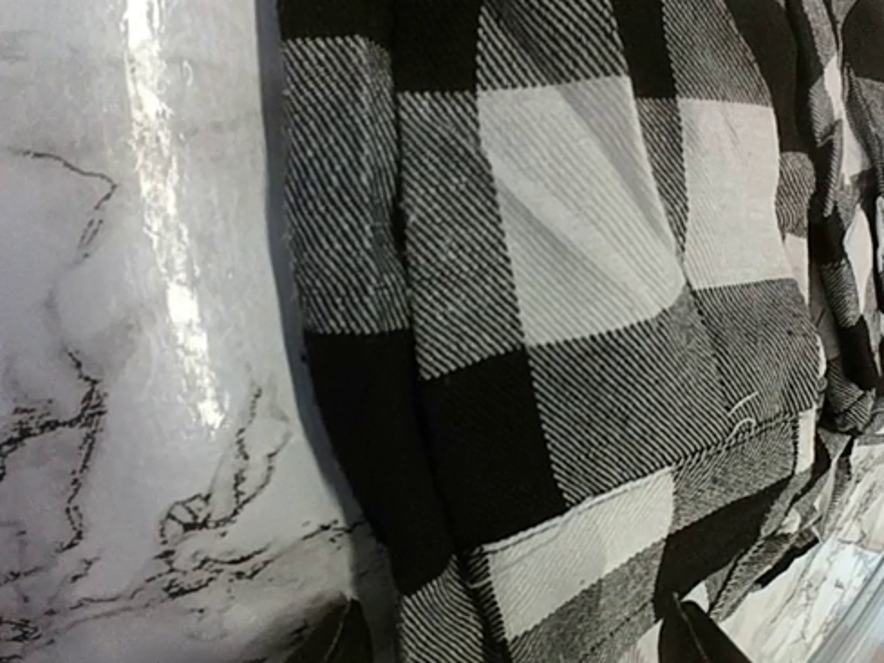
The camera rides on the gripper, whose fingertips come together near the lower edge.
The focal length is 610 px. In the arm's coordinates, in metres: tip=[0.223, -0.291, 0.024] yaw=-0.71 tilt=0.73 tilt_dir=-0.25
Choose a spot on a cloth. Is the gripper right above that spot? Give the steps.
Cloth: pixel (611, 275)
Where the gripper would land: (507, 631)
Offset right in the image ≈ 0.016 m
Offset up in the image ≈ 0.060 m
Image right, in the arm's axes = (cos(yaw), sin(yaw)) = (cos(-0.71), sin(-0.71)) = (0.758, -0.652)
Image up, in the arm's axes = (-sin(yaw), cos(yaw)) = (0.652, 0.758)
Move = offset right × image right + offset up × image up = 0.016 × (0.758, -0.652) + 0.060 × (0.652, 0.758) = (0.051, 0.035) m
Target = tip + move = (0.223, -0.291) + (0.051, 0.035) = (0.274, -0.256) m
Distance to move = √(0.051² + 0.035²) = 0.062 m
Lined up (within 0.02 m)? 0.062 ≥ 0.02, so no
